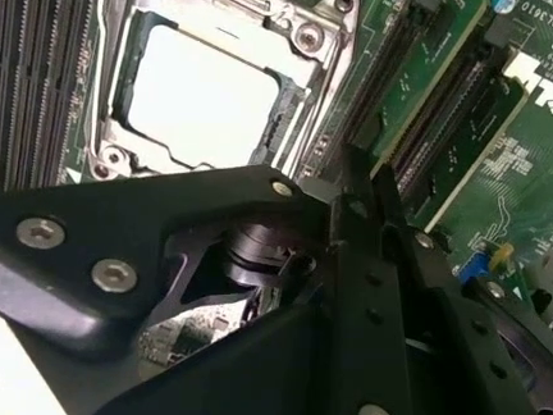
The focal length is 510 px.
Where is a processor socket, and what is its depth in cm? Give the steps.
Location: (222, 73)
Endpoints: (99, 28), (322, 125)
Apparent size = √((322 − 99)² + (125 − 28)²) = 243 px
Actual size ≈ 7.7 cm
Depth = focal length × actual size / apparent size = 510 × 7.7 / 243 = 16.2 cm
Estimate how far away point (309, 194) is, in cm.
13.8
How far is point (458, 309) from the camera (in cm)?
9.9
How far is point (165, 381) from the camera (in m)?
0.066
